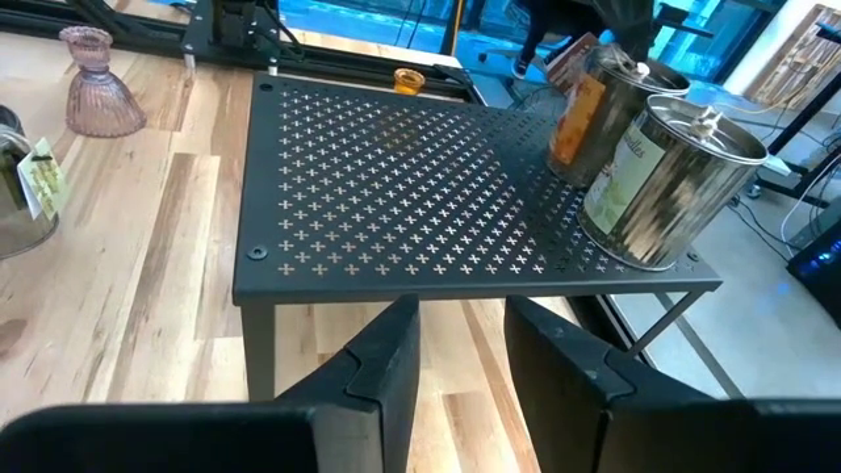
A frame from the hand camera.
With the gripper at the image centre, which of its sides is more likely to bump the thin paper tag seen at (40, 172), left or right?
left
If this photo were cropped to just its right half, would most of the thin paper tag seen at (40, 172) survive the crop?
no
